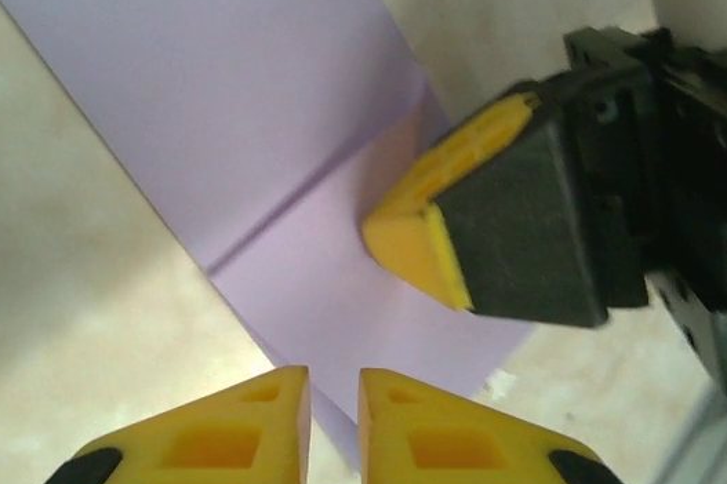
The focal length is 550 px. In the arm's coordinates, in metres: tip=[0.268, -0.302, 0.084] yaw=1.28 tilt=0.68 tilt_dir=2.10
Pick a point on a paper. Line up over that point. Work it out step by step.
Paper: at (199, 2)
Spot straight below the gripper: (216, 321)
Offset right in the image ≈ -0.007 m
Offset up in the image ≈ 0.090 m
Image right, in the arm's axes = (cos(yaw), sin(yaw)) = (cos(1.28), sin(1.28)) = (0.287, 0.958)
Image up, in the arm's axes = (-sin(yaw), cos(yaw)) = (-0.958, 0.287)
Move = offset right × image right + offset up × image up = -0.007 × (0.287, 0.958) + 0.090 × (-0.958, 0.287) = (-0.088, 0.019) m
Goal = tip + move = (0.268, -0.302) + (-0.088, 0.019) = (0.180, -0.283) m
Length of the move = √((-0.088)² + 0.019²) = 0.090 m
Lined up before moving (within 0.02 m)? 0.090 ≥ 0.02, so no
